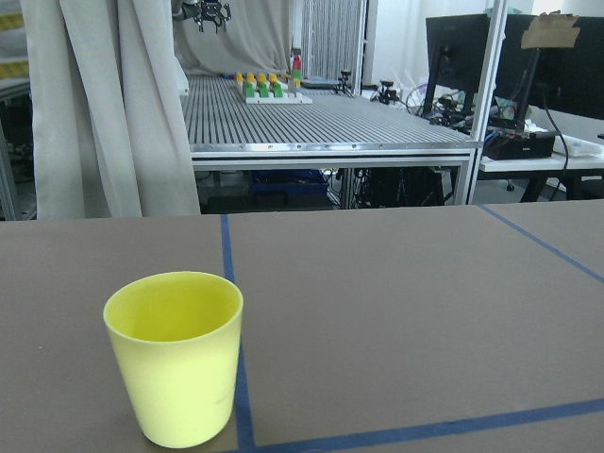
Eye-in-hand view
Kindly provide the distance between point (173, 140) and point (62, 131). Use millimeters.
241
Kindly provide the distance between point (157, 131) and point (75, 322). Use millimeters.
734
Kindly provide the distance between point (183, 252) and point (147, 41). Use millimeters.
657
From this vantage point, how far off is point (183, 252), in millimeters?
508
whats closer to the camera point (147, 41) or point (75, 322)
point (75, 322)
